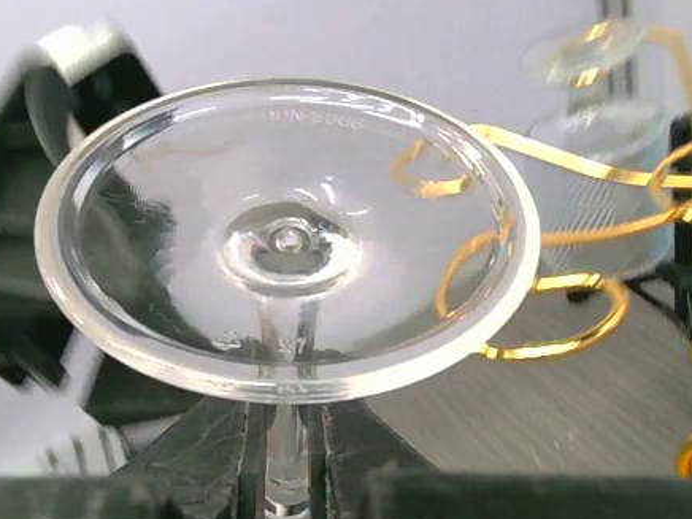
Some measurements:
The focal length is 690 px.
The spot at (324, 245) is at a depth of 11 centimeters.
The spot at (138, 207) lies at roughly 11 centimeters from the camera.
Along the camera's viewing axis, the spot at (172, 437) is 9 centimeters out.
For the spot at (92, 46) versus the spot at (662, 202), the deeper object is the spot at (92, 46).
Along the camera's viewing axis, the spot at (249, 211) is 12 centimeters out.
